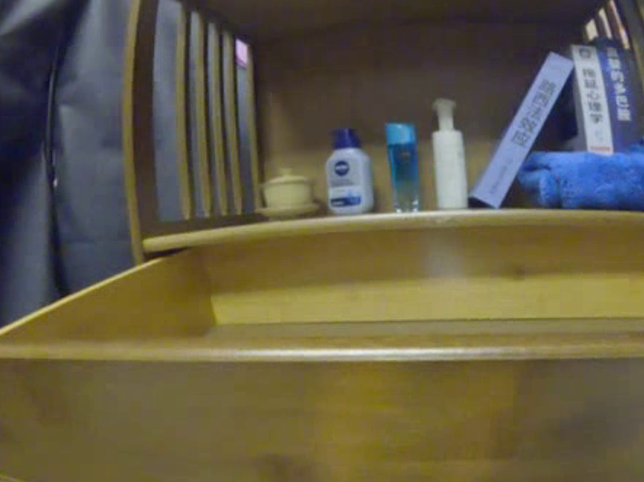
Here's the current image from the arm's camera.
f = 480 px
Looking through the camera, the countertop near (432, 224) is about thirty-seven centimetres away.
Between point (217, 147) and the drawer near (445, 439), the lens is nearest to the drawer near (445, 439).
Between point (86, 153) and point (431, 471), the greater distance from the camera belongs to point (86, 153).
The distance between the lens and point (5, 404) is sixteen centimetres.
